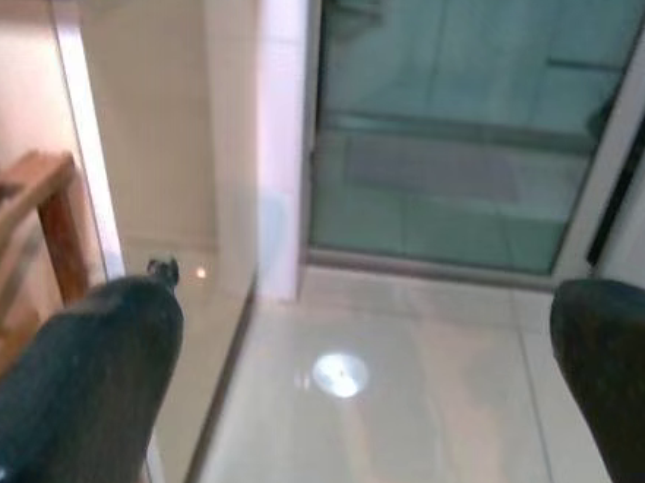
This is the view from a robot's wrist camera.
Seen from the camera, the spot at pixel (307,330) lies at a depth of 113 cm.
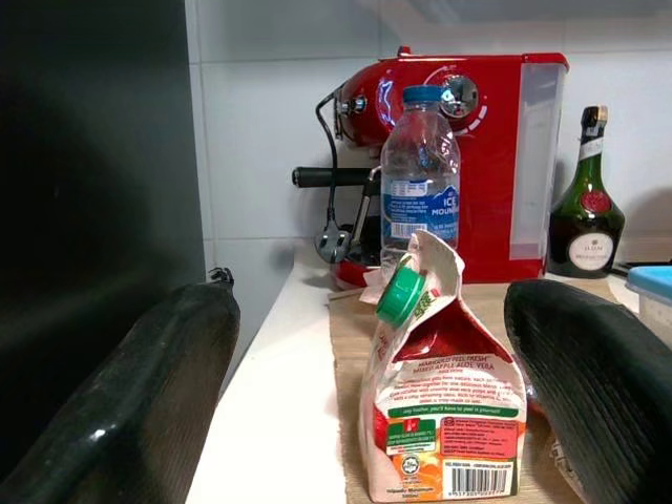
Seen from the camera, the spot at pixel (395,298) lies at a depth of 20 cm.
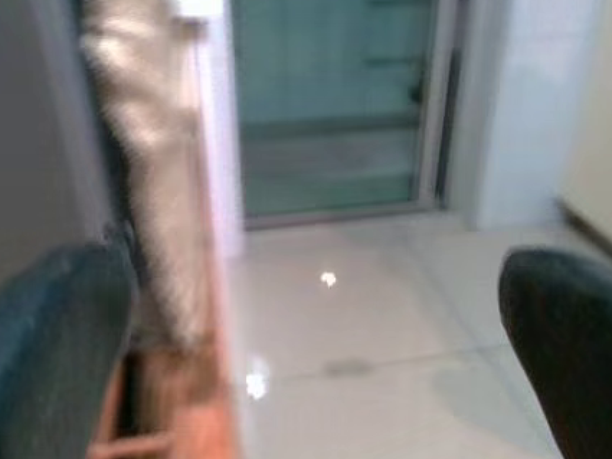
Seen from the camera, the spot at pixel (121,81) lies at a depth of 26 cm.
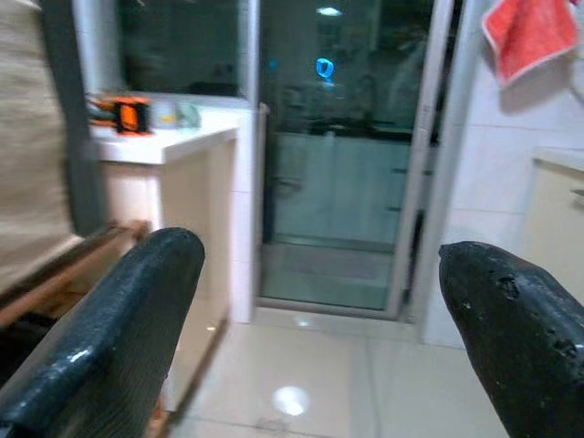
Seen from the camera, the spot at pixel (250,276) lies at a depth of 134 cm.
